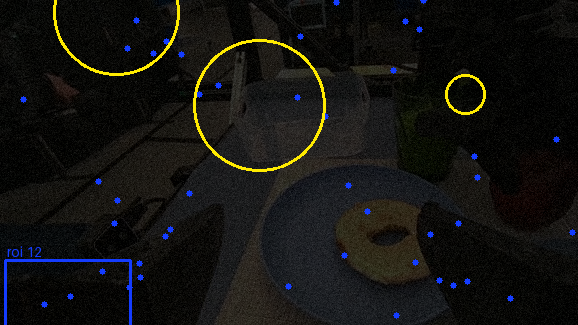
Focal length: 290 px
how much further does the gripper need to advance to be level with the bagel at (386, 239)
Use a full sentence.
The along-axis distance from the fingertips to the bagel at (386, 239) works out to 14.1 cm.
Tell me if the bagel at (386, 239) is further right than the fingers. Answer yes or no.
yes
